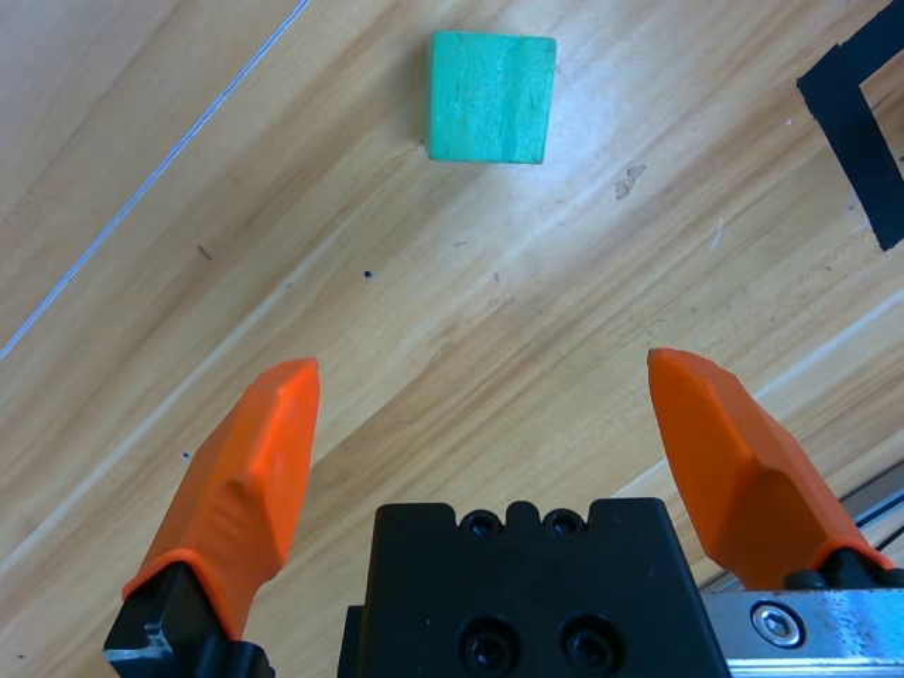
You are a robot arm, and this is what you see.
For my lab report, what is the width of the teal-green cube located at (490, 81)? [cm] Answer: ~4.1 centimetres
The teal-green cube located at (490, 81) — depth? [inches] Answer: ~7.2 inches
